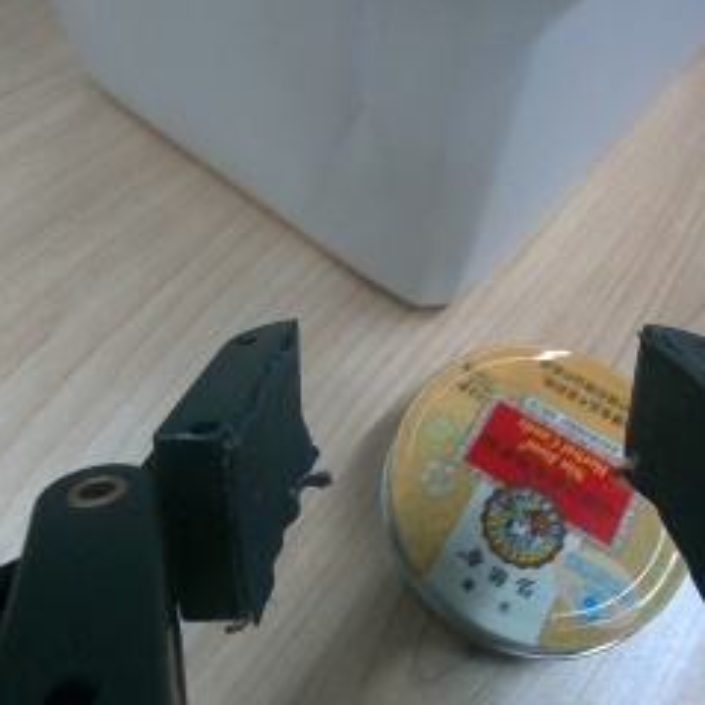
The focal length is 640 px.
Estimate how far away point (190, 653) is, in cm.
14.0
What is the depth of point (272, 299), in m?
0.187
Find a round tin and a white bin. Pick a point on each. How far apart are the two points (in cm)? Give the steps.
Round tin: pixel (538, 553), depth ~ 13.5 cm
White bin: pixel (408, 116), depth ~ 12.7 cm
Offset in the image plane ~ 9.4 cm
Depth offset = 13.5 - 12.7 = 0.8 cm
Total distance = sqrt(offset in the image plane**2 + depth offset**2) = sqrt(9.4**2 + 0.8**2) = 9.4 cm
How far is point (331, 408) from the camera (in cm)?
17.2
